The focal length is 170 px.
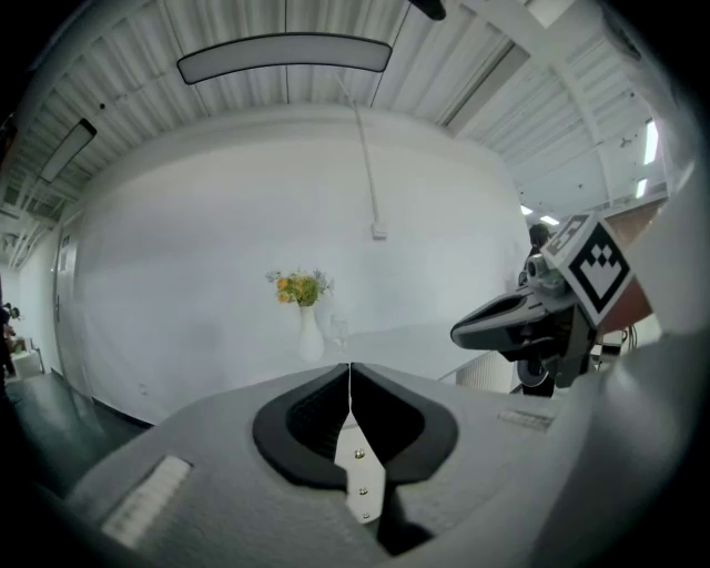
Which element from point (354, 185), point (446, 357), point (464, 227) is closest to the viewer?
point (446, 357)

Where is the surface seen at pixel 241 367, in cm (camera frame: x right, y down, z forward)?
(-60.7, 47.4, 75.4)

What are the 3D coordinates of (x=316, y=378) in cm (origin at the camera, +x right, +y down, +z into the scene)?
(-2.0, 5.4, 8.3)

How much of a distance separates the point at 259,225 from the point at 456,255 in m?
1.302

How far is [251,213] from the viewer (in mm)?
849

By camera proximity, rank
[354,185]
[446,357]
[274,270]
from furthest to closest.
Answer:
[354,185] > [274,270] > [446,357]

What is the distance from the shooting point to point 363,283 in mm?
931

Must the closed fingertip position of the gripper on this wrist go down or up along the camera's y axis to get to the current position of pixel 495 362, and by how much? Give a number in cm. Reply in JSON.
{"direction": "down", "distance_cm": 29.9}

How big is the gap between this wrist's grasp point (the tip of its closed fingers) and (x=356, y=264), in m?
0.839

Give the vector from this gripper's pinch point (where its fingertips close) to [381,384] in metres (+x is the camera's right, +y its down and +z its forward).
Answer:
(0.006, -0.001, -0.033)

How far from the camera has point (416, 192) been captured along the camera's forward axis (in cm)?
107.6

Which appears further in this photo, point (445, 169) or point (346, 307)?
point (445, 169)

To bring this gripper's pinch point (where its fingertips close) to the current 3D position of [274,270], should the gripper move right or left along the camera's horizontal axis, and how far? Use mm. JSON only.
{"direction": "left", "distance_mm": 426}

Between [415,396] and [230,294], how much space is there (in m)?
1.000

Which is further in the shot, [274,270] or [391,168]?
[391,168]

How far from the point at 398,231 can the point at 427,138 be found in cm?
111.1

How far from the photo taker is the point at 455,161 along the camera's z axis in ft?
4.025

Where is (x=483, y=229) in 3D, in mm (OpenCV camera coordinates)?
(1107, -442, 1179)

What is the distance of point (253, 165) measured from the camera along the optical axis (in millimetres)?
875

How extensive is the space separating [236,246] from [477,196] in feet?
6.279

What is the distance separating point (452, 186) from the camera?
1.163m

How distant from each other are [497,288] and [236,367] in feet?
6.327

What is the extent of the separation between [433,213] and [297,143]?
1081 mm

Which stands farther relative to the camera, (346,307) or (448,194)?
(448,194)

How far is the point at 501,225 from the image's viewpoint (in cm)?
125.1

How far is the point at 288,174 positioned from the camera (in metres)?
0.913

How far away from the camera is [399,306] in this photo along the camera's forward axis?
0.958 meters
